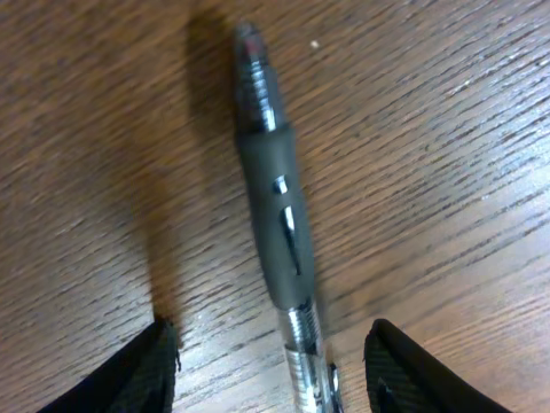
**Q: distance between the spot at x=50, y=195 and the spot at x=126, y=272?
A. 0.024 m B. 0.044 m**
A

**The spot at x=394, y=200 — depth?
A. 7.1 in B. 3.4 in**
B

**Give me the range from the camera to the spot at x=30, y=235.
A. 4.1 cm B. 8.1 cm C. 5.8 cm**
B

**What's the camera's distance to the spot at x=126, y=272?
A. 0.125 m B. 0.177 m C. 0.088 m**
C

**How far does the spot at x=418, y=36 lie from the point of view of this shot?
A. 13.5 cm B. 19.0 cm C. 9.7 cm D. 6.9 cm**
D

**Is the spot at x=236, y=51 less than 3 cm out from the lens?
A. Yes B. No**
B

